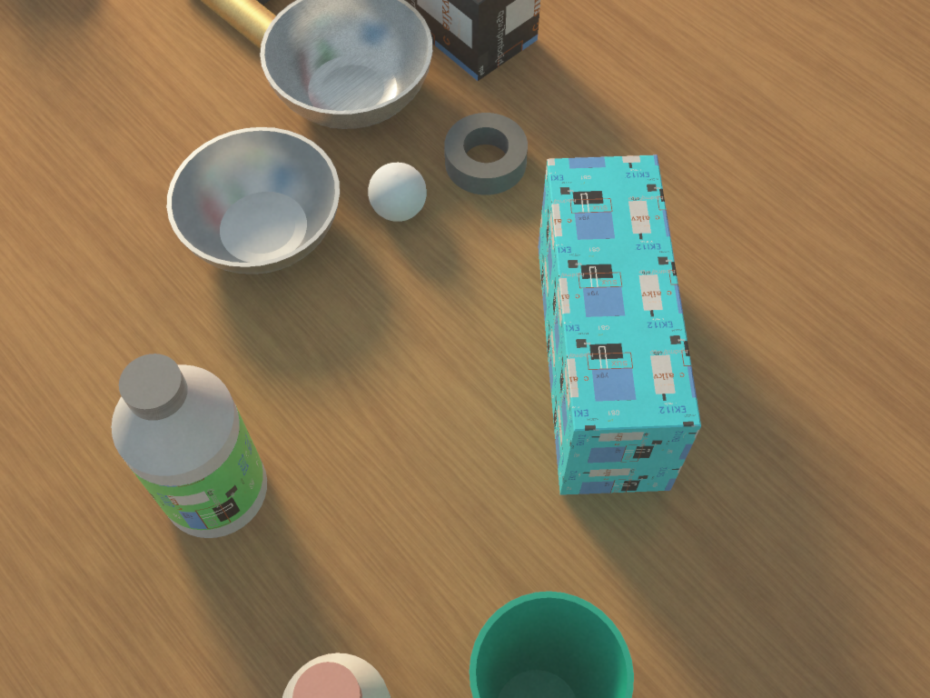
[request] How far apart are the spot at pixel <479, 219> and the bowl at pixel <347, 59> in real space, point to point (cm)?
[reply] ~17.6 centimeters
[request] Guess how far the ball at pixel <397, 192> is from the lens. Report lengths in cm.
[reply] ~68.8 centimeters
[request] Which is at a greater distance from the camera, the spot at pixel <401, 187> or the spot at pixel <124, 430>?
[reply] the spot at pixel <401, 187>
[request] Checking: how far is the bowl at pixel <347, 59> from my camera right now (cm)?
[reply] ~78.6 centimeters
[request] Please estimate how far the spot at pixel <774, 579> lies from the ball at pixel <397, 192>. Report lengths in cm.
[reply] ~33.8 centimeters
[request] the depth at the spot at pixel <479, 219> (cm)?
[reply] ~72.1 centimeters
[request] Roughly how far is the spot at pixel <124, 430> from the spot at pixel <595, 187> in the actual scene (cm)?
[reply] ~29.8 centimeters
[request] Estimate the camera's range to the spot at pixel <595, 187>. Report lengths in cm.
[reply] ~61.4 centimeters
